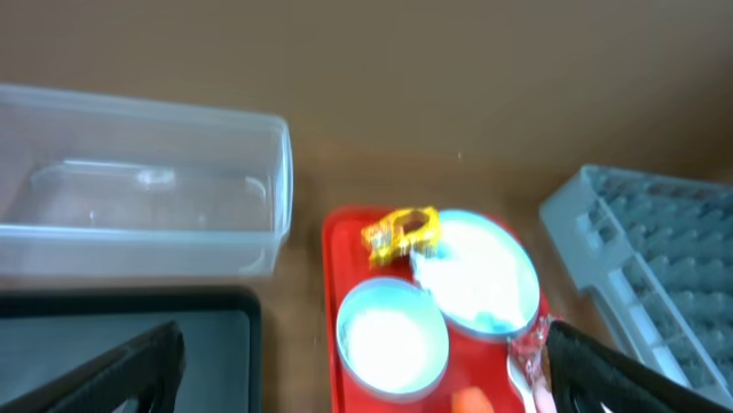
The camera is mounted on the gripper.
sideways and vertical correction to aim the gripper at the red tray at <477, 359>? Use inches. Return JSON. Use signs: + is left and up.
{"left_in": -5.0, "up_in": -10.7}
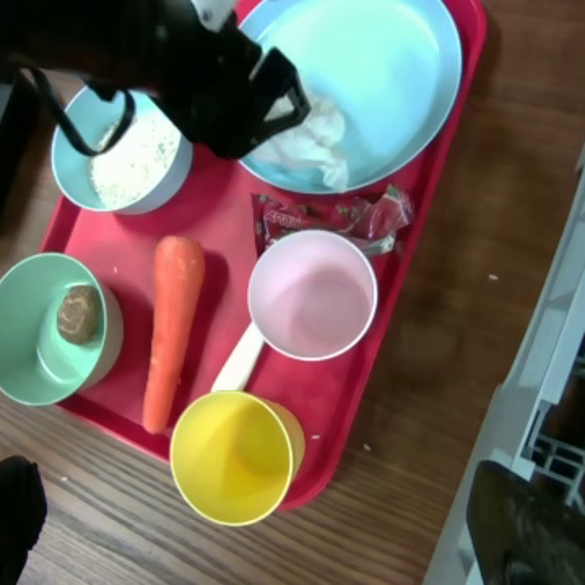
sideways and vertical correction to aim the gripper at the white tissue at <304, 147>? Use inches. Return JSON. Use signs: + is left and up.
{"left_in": -1.5, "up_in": 0.3}
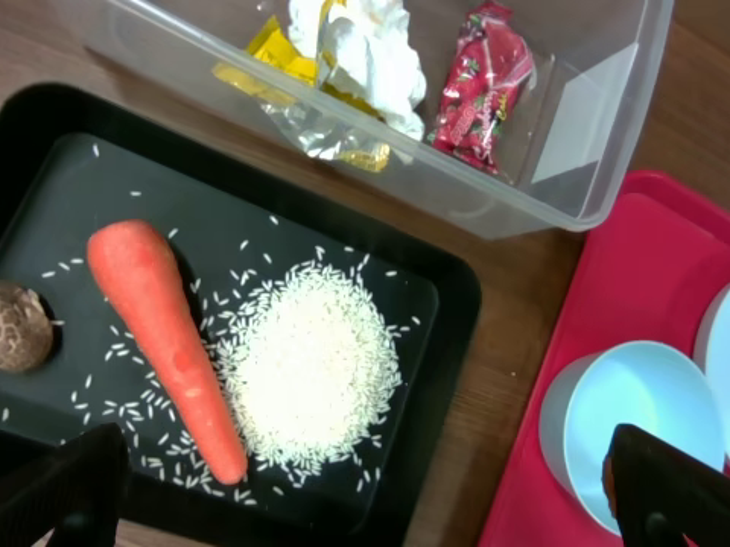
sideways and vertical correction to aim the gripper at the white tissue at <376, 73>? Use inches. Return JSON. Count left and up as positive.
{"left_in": -0.1, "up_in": 2.0}
